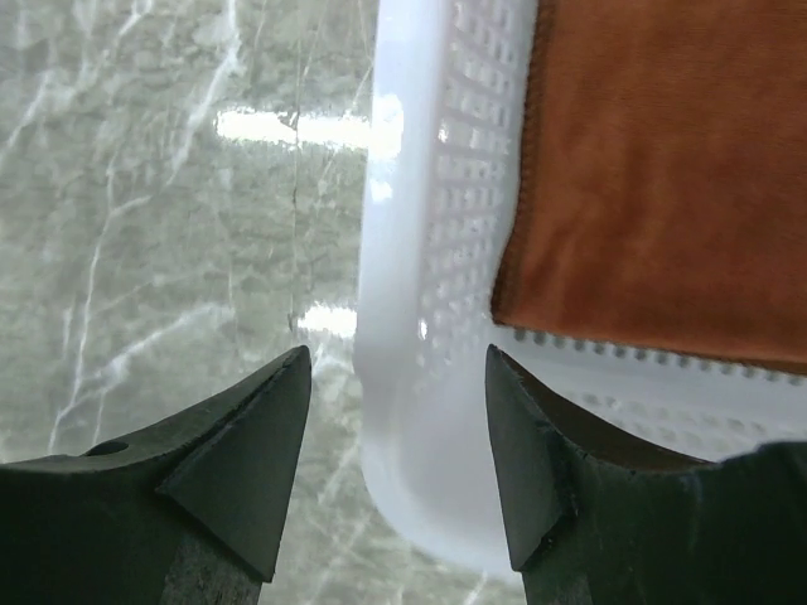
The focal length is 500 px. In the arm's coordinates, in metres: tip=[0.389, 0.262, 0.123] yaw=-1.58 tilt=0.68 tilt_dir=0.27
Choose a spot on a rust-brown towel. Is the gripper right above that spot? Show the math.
Rust-brown towel: at (660, 236)
Going straight down, the gripper lands at: (397, 359)
Gap right in the image: about 0.091 m
Gap up in the image: about 0.031 m
Image right, in the arm's axes = (cos(yaw), sin(yaw)) = (cos(-1.58), sin(-1.58)) = (-0.009, -1.000)
Image up, in the arm's axes = (-sin(yaw), cos(yaw)) = (1.000, -0.009)
Move = gap right * image right + gap up * image up = 0.091 * (-0.009, -1.000) + 0.031 * (1.000, -0.009) = (0.030, -0.091) m
Goal = tip + move = (0.389, 0.262) + (0.030, -0.091) = (0.419, 0.171) m
Length of the move = sqrt(0.030^2 + (-0.091)^2) = 0.096 m
Lined up (within 0.02 m)? 0.096 >= 0.02, so no
